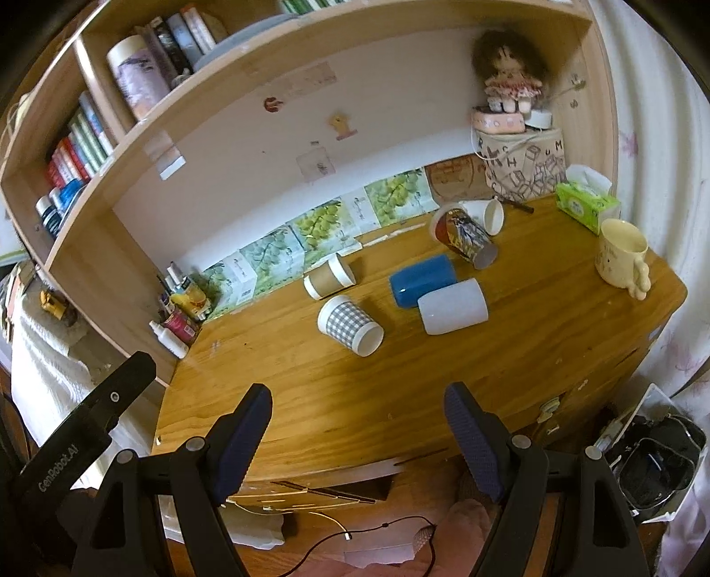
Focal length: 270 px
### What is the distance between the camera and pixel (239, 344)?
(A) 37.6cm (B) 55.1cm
(B) 55.1cm

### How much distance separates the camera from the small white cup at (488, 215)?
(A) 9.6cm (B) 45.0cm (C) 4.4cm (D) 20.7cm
(B) 45.0cm

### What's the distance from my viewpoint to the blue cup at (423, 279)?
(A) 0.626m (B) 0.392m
(B) 0.392m

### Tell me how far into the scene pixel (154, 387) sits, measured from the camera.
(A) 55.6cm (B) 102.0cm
(A) 55.6cm

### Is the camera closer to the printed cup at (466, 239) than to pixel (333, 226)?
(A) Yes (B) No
(A) Yes

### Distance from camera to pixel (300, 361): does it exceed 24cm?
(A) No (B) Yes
(B) Yes

